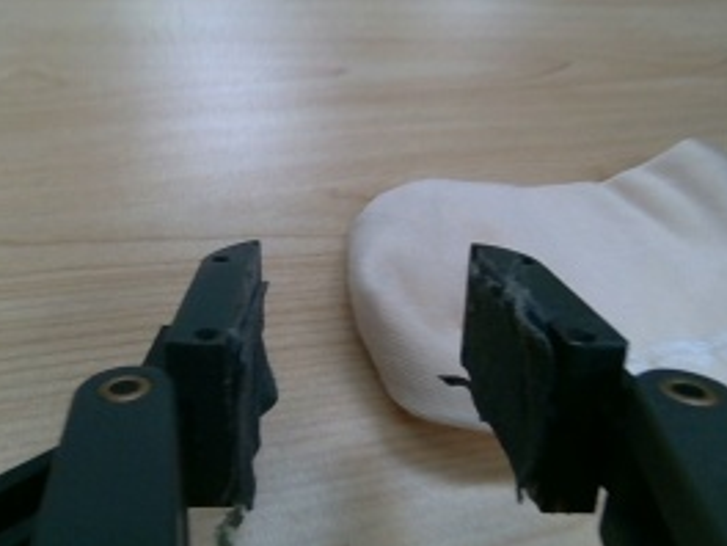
3D distance between the point at (37, 37) and the point at (720, 31) (mm)	306
the point at (406, 332) camera depth (mm)	134
d(the point at (433, 351), the point at (692, 147)) (mm)	143
far object the point at (692, 147) vs the point at (37, 37)	point at (692, 147)
camera-to-point at (720, 31) distance (mm)	308
the point at (72, 103) depth estimate (mm)	167
farther from lens, the point at (196, 108) or the point at (433, 351)	point at (196, 108)
